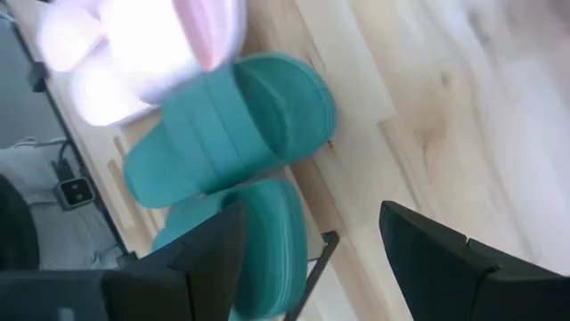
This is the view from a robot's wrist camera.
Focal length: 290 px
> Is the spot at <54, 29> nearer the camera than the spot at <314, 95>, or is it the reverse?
The spot at <314, 95>.
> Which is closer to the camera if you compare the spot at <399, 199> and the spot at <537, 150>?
The spot at <537, 150>.
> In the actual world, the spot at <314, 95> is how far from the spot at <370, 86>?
7.5 cm.
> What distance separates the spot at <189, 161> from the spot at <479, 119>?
24.7 cm.
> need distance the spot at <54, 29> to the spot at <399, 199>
43.2 cm.
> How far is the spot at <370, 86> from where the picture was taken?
27.3 cm.
